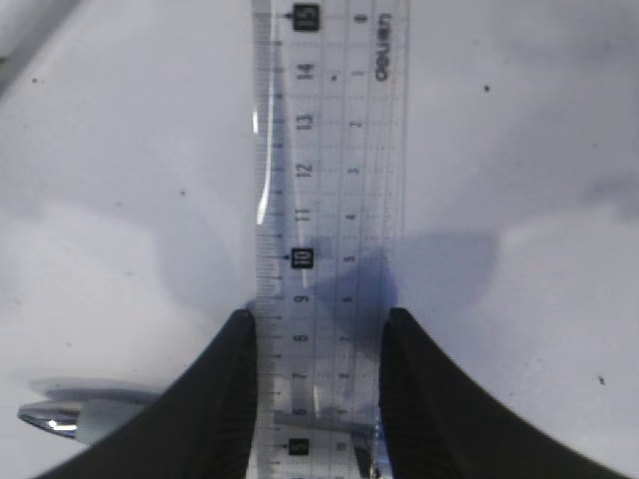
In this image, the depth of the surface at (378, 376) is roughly 12cm.
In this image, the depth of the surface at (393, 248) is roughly 11cm.
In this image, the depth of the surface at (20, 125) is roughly 10cm.
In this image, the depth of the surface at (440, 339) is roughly 12cm.
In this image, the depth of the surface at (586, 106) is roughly 10cm.
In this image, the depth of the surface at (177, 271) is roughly 12cm.
